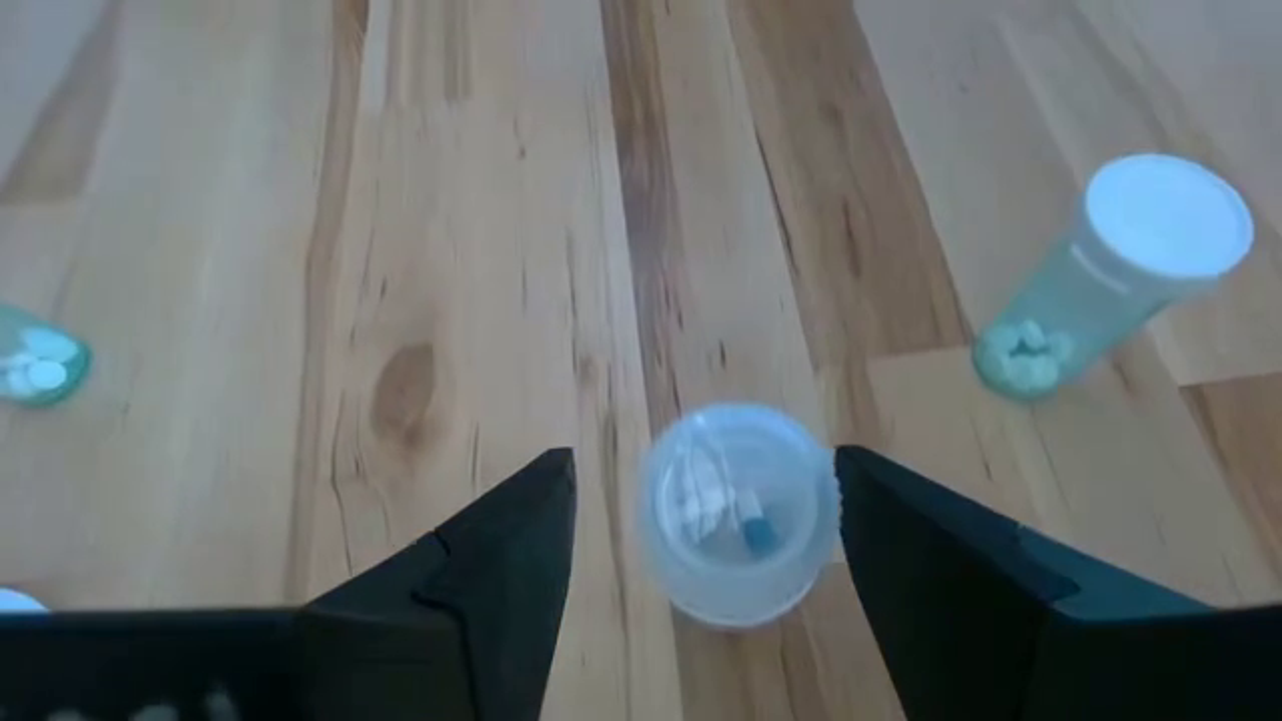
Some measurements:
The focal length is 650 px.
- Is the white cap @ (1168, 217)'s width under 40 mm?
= Yes
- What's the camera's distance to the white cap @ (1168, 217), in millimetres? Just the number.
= 109
